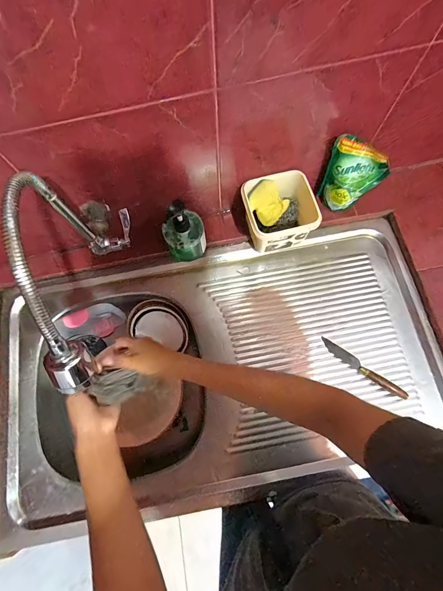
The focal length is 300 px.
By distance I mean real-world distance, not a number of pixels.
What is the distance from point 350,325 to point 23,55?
651 millimetres

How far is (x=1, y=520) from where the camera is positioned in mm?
533

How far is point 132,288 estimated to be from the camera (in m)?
0.672

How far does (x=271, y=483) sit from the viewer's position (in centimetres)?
53.5

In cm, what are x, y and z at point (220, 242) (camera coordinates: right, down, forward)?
(-0.1, -11.8, 66.4)

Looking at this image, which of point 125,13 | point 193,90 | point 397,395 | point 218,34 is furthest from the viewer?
point 397,395

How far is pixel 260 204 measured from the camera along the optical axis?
2.022 ft

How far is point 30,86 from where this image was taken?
33.6 centimetres

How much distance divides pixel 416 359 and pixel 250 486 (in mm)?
404

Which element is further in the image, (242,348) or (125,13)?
(242,348)

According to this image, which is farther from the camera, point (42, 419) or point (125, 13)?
point (42, 419)

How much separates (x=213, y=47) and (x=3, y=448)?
73.7 centimetres

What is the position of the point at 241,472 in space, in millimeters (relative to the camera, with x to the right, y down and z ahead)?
(36, 326, 552)

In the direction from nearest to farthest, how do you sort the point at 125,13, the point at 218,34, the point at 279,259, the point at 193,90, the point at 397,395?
the point at 125,13 < the point at 218,34 < the point at 193,90 < the point at 397,395 < the point at 279,259

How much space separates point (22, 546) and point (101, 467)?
13.85 inches

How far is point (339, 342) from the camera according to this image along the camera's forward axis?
0.608 metres

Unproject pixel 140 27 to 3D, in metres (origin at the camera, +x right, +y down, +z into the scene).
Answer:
(-0.084, -0.276, 0.308)

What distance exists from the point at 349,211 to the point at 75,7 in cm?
57.1

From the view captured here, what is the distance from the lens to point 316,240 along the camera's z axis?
27.18 inches

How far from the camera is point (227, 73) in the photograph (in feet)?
1.231

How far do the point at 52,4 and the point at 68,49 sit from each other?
0.118ft

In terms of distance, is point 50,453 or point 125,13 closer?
point 125,13

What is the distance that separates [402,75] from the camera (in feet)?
1.436
